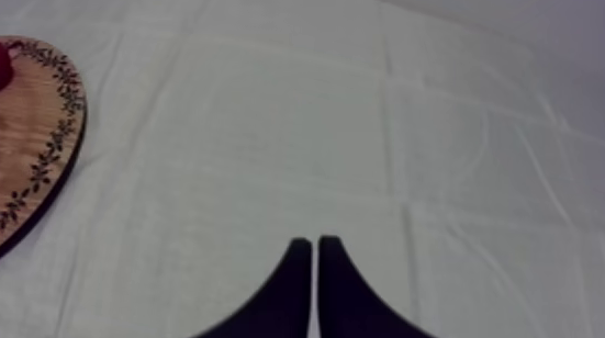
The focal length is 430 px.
> Next: the point at (42,311) or the point at (502,13), which is closer to the camera?
the point at (42,311)
> Check whether the distance from the camera to the point at (315,120) is below 20 cm.
no
> Estimate the distance from the camera to the point at (232,71).
43.0 cm
> Is the point at (314,172) nearer the camera than the point at (104,281) is?
no
